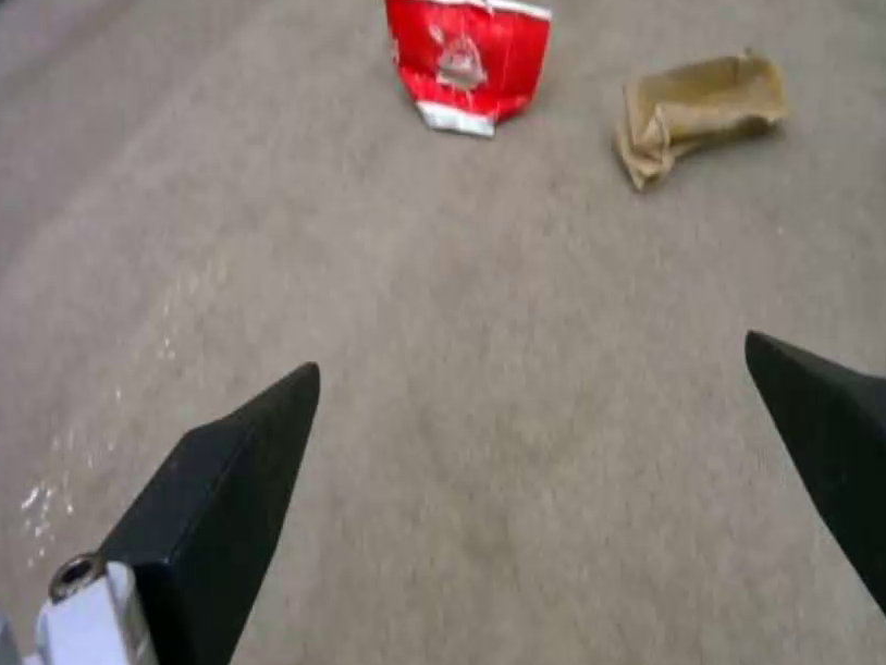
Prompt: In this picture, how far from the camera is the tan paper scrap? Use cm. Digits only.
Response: 49.2

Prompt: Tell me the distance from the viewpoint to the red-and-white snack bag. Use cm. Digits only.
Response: 52.8

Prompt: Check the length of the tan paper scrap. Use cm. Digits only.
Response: 17.1

